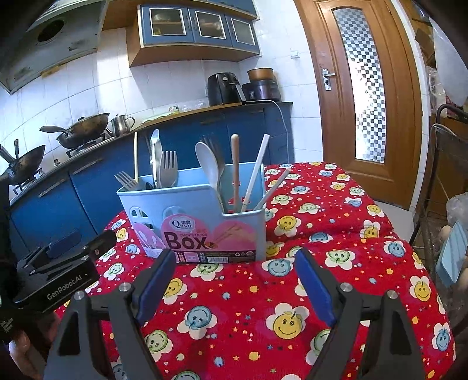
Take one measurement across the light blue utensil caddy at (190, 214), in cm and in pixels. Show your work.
Physical size: about 12.6 cm
Edge pixels: (190, 168), (192, 262)
Size in pixels = sqrt((192 - 190)^2 + (262 - 168)^2) = 94 px
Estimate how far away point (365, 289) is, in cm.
13.2
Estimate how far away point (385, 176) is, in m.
1.03
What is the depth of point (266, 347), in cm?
11.4
